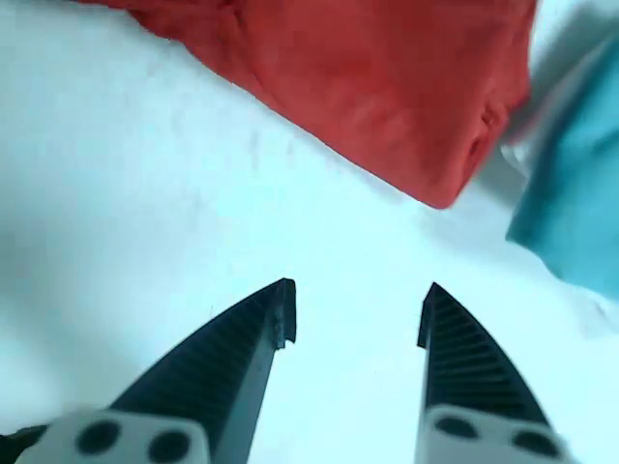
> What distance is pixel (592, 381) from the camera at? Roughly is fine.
10 inches.
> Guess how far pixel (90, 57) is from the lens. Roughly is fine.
8 inches.
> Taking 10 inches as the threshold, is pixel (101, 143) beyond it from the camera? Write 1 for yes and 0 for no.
0
